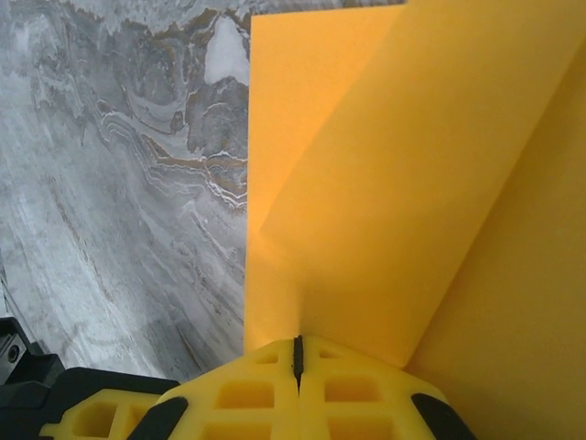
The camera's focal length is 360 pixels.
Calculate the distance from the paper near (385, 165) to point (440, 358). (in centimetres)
4.1 cm
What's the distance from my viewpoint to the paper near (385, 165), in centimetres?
7.0 cm
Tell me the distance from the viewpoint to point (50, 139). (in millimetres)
234 mm
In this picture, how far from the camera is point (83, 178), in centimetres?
20.2 cm
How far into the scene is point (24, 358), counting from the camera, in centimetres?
13.4 cm
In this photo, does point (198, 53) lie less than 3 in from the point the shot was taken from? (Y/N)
N
